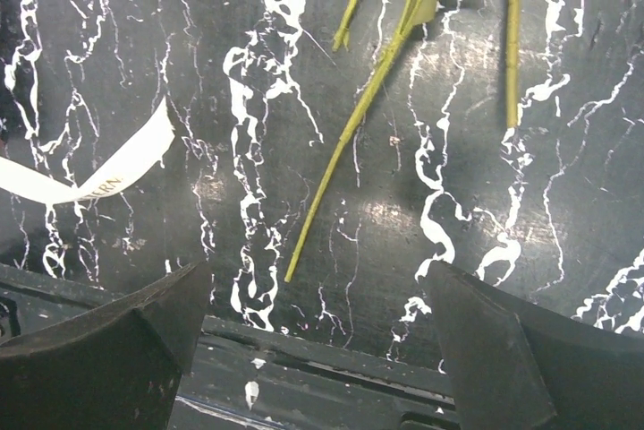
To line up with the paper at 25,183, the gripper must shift left.
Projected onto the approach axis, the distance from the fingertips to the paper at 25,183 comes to 17.5 centimeters.
